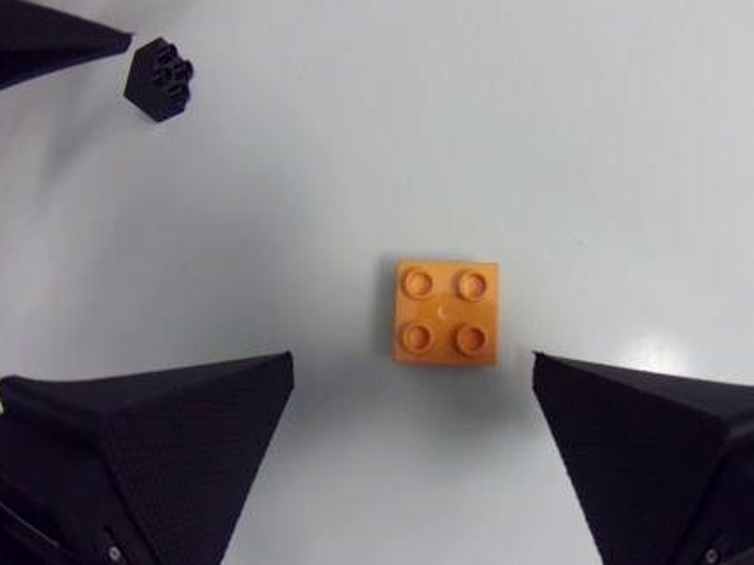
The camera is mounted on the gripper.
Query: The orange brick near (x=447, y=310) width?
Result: approx. 0.032 m
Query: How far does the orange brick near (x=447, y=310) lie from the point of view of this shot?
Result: approx. 0.119 m
